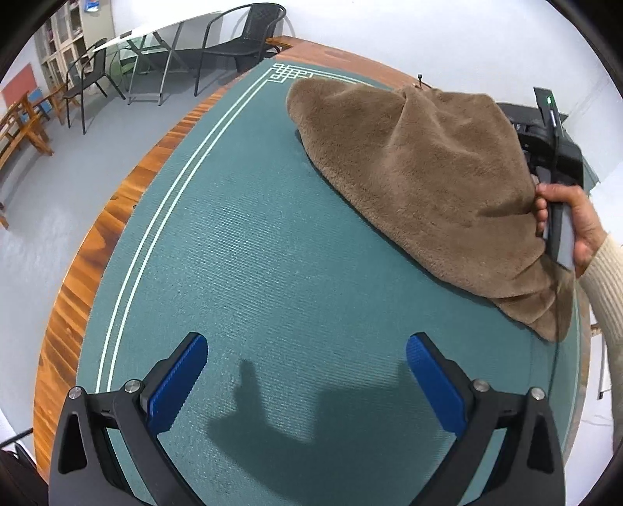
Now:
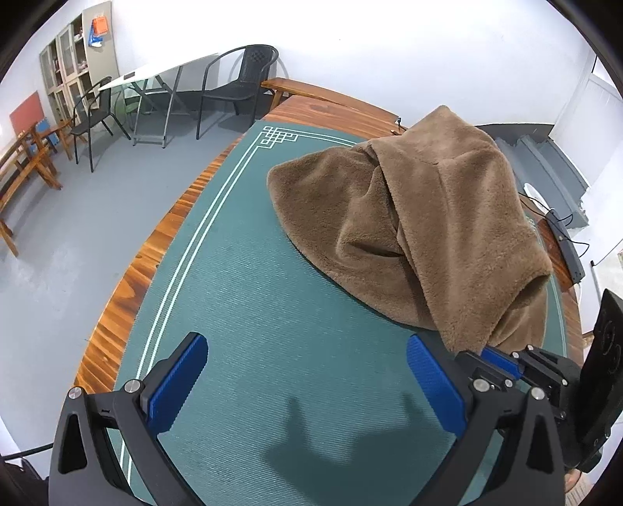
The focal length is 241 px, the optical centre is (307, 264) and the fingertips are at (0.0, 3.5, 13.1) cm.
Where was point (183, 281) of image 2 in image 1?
[165, 223]
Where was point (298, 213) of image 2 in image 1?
[334, 129]
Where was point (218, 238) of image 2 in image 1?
[215, 169]
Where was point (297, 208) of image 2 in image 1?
[333, 123]
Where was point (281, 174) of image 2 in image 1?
[309, 86]
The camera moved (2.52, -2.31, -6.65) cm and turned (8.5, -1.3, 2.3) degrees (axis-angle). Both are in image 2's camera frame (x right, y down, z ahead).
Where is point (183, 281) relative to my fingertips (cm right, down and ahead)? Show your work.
Same point in image 1: (165, 223)
Lens distortion: too large to triangulate
Estimated depth ≈ 24.8 cm
Right of the camera ≈ -14.1 cm
Down from the camera ≈ 2.0 cm
From the fingertips = (right, down, depth) − fingertips = (-14.1, 2.0, 24.8) − (0.0, 3.5, 13.1) = (-14.1, -1.5, 11.7) cm
Between the fingers? no
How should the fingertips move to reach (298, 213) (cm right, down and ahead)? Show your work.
Same point in image 1: (334, 129)
Lens distortion: too large to triangulate
Estimated depth ≈ 27.6 cm
Right of the camera = (x − centre x) × depth / focal length = (298 − 307) × 27.6 / 241 = -1.0 cm
Down from the camera = (y − centre y) × depth / focal length = (213 − 264) × 27.6 / 241 = -5.8 cm
From the fingertips = (right, down, depth) − fingertips = (-1.0, -5.8, 27.6) − (0.0, 3.5, 13.1) = (-1.0, -9.3, 14.5) cm
Between the fingers? no
